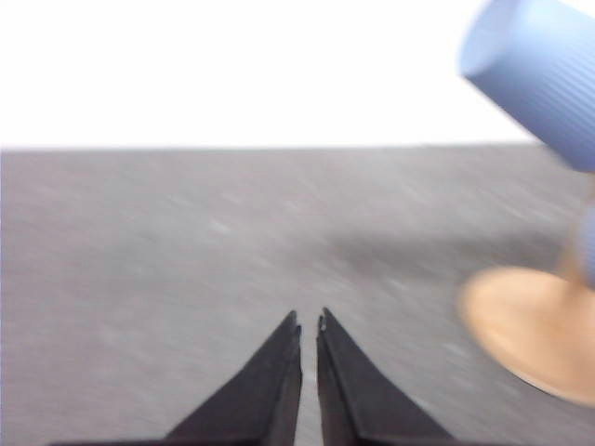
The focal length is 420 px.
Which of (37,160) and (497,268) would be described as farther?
(37,160)

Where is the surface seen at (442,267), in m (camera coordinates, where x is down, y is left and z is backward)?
(0.049, -0.144, -0.462)

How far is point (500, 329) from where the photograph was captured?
364mm

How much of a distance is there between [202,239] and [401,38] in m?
0.47

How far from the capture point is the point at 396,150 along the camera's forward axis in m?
0.76

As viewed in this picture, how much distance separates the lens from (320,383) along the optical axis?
0.11 m

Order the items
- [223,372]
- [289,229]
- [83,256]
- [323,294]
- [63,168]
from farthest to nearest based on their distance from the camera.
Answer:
[63,168], [289,229], [83,256], [323,294], [223,372]

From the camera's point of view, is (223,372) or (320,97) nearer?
(223,372)

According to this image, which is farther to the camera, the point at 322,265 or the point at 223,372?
the point at 322,265

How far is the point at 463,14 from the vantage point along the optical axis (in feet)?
2.29

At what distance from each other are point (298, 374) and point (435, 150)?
72.6 centimetres

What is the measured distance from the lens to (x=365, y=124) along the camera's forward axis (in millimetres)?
768

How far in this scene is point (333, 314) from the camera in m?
0.39

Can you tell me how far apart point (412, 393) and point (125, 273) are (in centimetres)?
29.0

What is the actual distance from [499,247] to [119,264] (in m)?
0.42

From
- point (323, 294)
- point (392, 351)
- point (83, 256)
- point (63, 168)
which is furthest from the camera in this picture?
point (63, 168)

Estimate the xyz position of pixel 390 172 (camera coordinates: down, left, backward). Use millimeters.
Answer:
(-80, -130, -678)

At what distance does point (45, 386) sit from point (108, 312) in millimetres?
80

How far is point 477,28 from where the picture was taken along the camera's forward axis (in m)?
0.27

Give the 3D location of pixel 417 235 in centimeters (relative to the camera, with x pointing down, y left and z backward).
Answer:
(1.6, -13.2, -51.7)

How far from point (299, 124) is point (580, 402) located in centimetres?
57.0

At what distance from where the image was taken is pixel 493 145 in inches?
31.98

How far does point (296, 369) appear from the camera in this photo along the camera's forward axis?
101 mm
